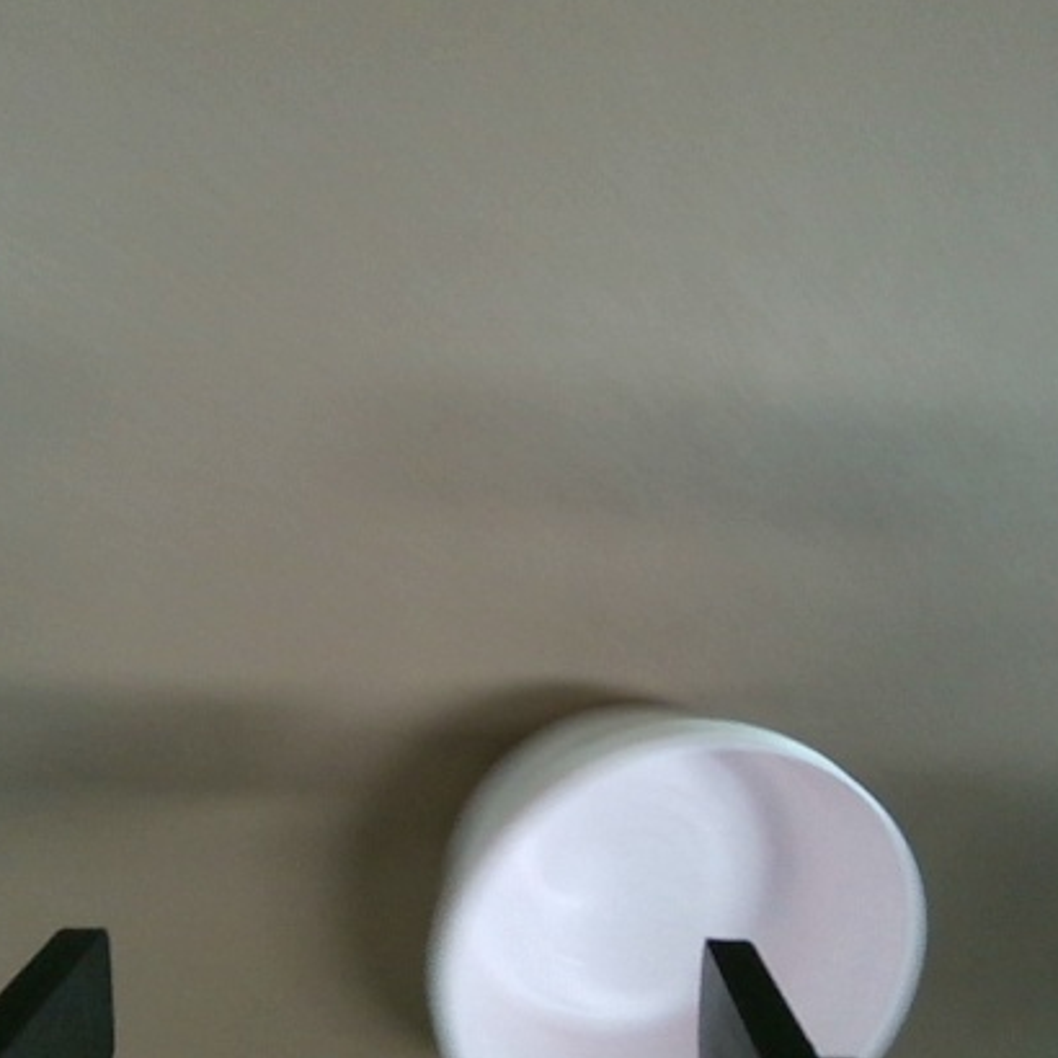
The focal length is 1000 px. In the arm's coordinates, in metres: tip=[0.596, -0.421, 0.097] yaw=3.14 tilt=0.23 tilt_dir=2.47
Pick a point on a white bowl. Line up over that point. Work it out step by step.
White bowl: pixel (636, 837)
Where the gripper would land: (362, 778)
Offset right in the image ~ 0.067 m
Offset up in the image ~ -0.016 m
Image right, in the arm's axes = (cos(yaw), sin(yaw)) = (cos(3.14), sin(3.14)) = (-1.000, 0.002)
Image up, in the arm's axes = (-sin(yaw), cos(yaw)) = (-0.002, -1.000)
Move = offset right * image right + offset up * image up = 0.067 * (-1.000, 0.002) + (-0.016) * (-0.002, -1.000) = (-0.067, 0.016) m
Target = tip + move = (0.596, -0.421) + (-0.067, 0.016) = (0.529, -0.405) m
Length of the move = sqrt((-0.067)**2 + 0.016**2) = 0.069 m
Lined up to begin with (within 0.02 m)? 0.069 >= 0.02, so no
